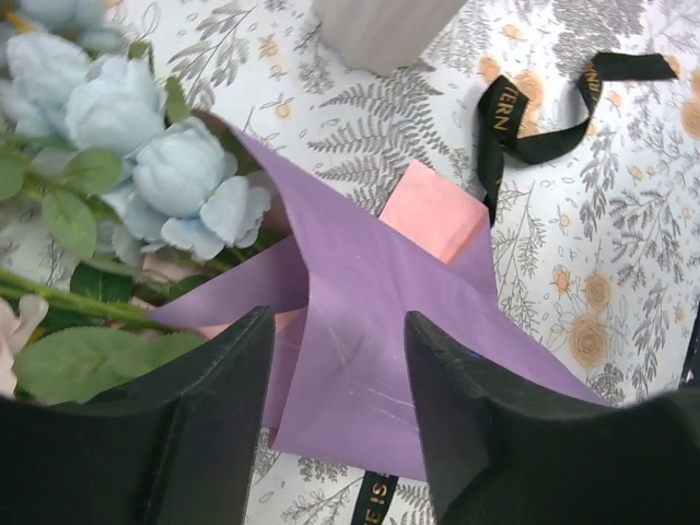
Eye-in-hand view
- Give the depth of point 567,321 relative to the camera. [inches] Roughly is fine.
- about 13 in
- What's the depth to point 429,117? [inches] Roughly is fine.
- about 12 in
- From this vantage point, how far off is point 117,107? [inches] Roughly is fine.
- about 7 in
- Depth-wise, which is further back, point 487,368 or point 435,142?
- point 435,142
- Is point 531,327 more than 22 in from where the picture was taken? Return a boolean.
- false
